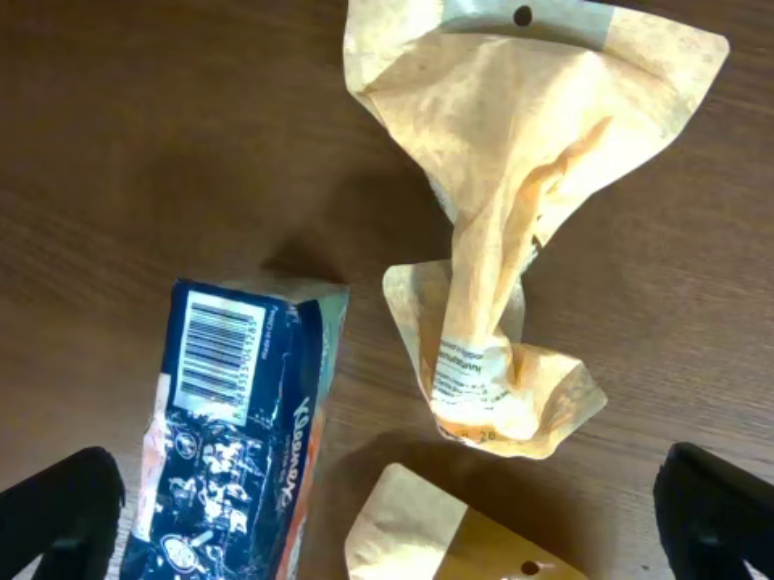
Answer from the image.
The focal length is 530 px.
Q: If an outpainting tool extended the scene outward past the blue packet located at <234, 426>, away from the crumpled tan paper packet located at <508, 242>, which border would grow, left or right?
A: left
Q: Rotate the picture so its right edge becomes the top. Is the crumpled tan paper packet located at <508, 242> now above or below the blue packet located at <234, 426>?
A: above
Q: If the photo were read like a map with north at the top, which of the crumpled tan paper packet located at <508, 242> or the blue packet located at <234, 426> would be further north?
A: the crumpled tan paper packet
